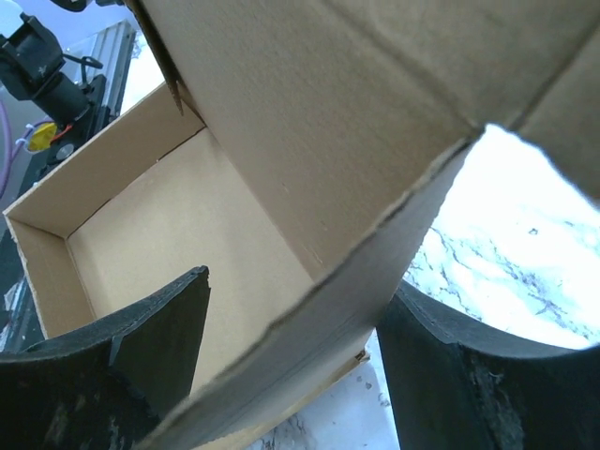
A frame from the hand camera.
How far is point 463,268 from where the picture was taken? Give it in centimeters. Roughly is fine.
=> roughly 28 cm
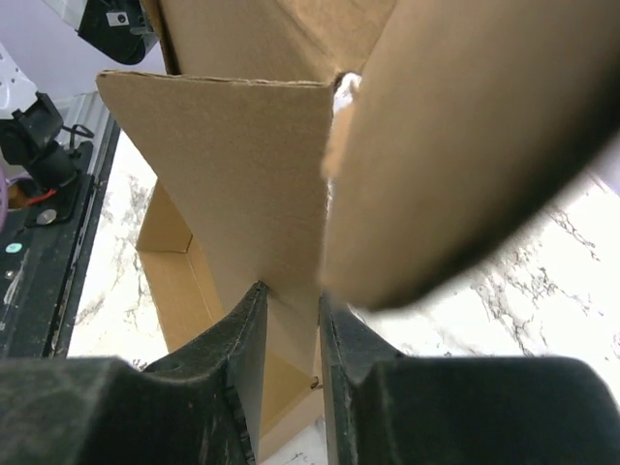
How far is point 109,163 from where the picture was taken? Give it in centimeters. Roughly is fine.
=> roughly 66 cm
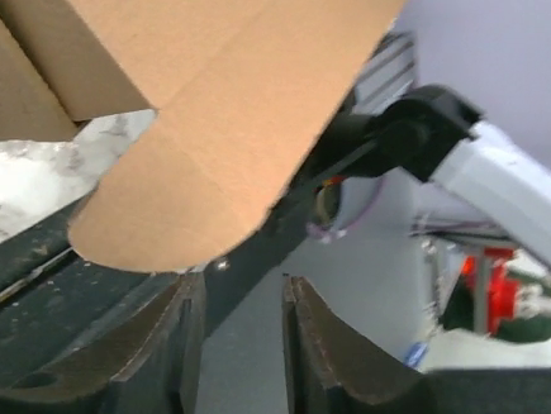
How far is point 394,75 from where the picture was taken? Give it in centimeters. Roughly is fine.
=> roughly 69 cm
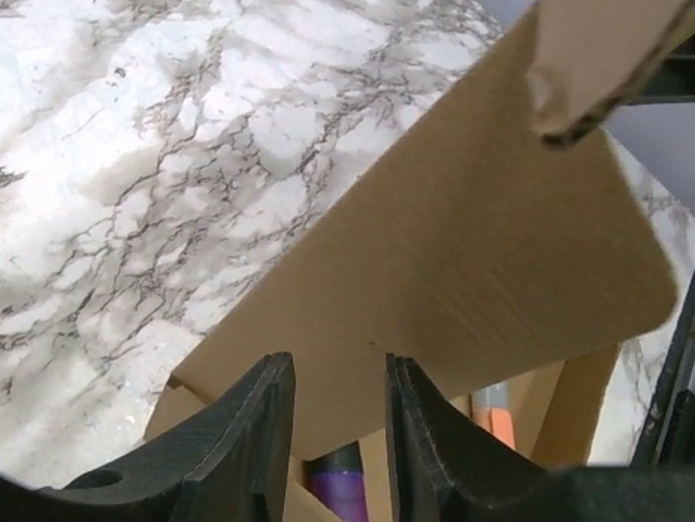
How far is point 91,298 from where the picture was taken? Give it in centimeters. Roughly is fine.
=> roughly 28 cm
